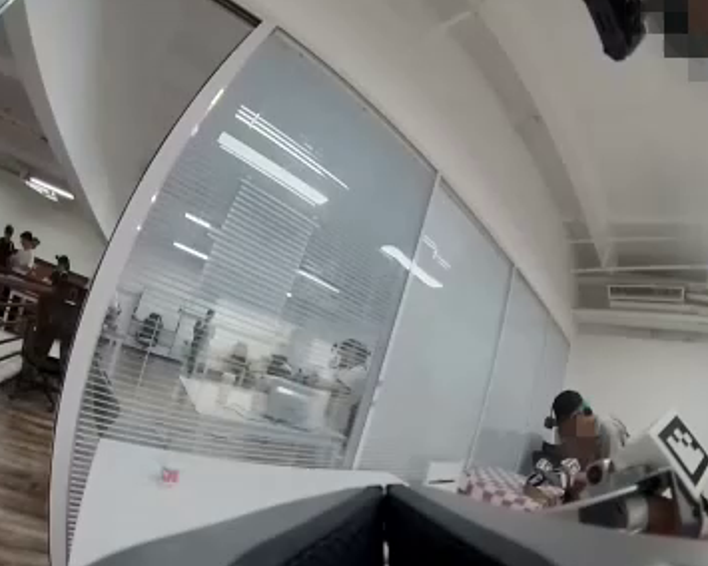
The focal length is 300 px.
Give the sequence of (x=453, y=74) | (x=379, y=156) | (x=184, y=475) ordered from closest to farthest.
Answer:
(x=184, y=475) → (x=379, y=156) → (x=453, y=74)

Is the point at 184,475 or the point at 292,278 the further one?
the point at 292,278

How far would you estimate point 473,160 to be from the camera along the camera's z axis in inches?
72.48

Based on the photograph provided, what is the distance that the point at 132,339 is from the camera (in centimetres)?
77.0

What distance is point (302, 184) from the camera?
1.14 meters

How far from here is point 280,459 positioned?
981 mm

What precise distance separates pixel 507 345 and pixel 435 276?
3.376ft

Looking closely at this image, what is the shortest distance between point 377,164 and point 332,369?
0.94m

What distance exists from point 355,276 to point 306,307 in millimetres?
263

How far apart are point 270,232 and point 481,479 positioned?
5.849ft

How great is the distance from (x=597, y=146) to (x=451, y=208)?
1.63 m

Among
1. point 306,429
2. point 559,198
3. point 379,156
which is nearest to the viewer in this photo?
point 306,429

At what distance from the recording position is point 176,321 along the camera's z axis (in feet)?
2.81

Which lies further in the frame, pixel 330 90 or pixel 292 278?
pixel 330 90

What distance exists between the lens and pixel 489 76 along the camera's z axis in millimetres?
2032

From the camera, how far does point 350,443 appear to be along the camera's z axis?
117.6cm

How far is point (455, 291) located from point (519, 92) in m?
1.74

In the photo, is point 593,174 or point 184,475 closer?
point 184,475

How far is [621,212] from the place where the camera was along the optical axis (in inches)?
93.88

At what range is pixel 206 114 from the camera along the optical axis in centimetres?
91.8

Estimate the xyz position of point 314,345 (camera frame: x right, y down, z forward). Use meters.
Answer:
(-0.154, 0.237, 1.126)

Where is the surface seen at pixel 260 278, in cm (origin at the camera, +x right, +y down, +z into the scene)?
(-32.2, -2.2, 102.8)

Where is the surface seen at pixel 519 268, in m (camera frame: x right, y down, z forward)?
(1.301, -0.154, 2.207)
